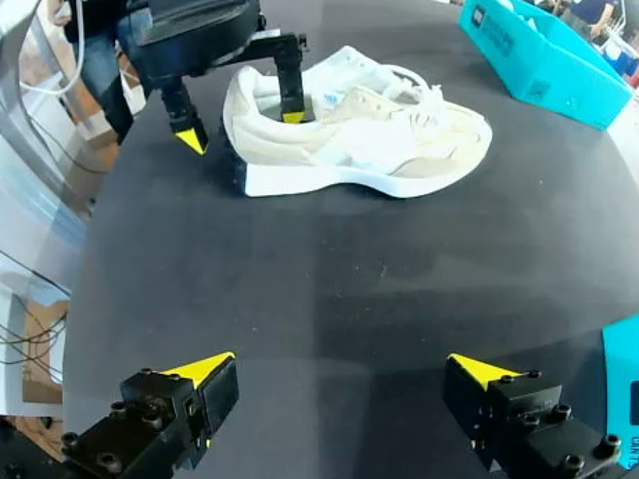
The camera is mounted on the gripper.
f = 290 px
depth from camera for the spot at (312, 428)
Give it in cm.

20.3 cm

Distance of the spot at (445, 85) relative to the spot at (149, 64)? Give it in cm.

43.3 cm

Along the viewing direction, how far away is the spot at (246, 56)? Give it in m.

0.199 m

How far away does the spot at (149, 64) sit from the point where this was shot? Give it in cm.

13.3 cm

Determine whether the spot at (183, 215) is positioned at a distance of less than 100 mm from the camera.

no

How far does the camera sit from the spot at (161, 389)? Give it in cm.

6.3 cm

